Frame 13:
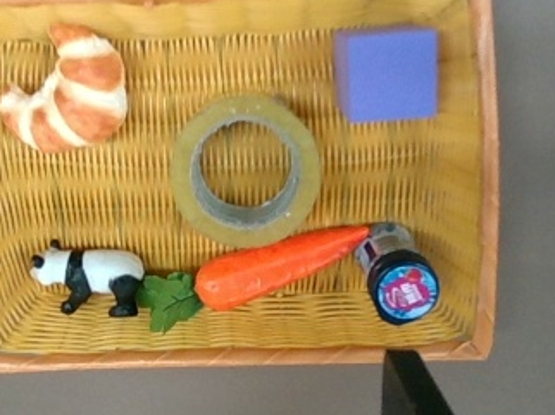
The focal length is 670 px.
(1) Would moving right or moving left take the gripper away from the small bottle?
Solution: left
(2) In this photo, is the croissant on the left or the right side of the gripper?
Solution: left
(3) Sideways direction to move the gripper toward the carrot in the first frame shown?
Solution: right
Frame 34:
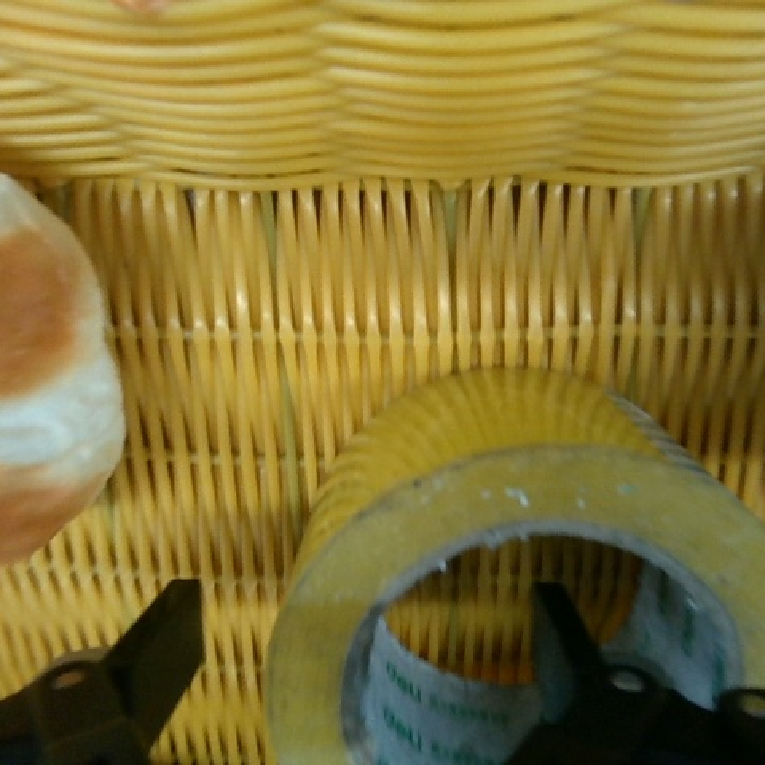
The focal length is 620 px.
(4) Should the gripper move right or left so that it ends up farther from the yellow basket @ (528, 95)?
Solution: left
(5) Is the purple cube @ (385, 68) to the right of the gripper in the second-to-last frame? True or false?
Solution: True.
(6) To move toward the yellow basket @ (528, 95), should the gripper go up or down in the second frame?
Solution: up
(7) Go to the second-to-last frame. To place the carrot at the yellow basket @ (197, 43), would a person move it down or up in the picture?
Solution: up
